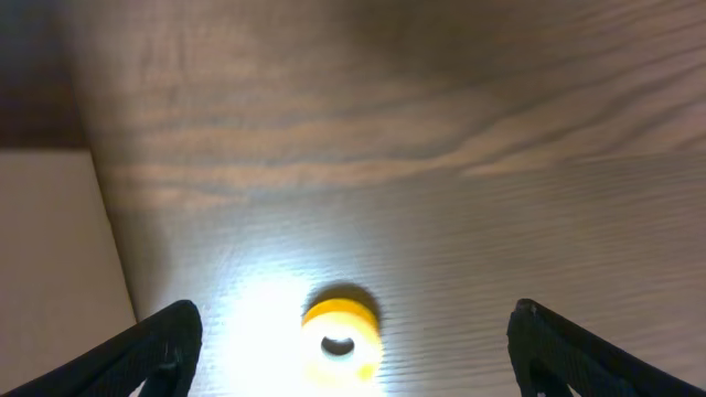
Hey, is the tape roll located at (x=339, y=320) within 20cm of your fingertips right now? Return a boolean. True
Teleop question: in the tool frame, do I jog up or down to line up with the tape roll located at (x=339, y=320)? Down
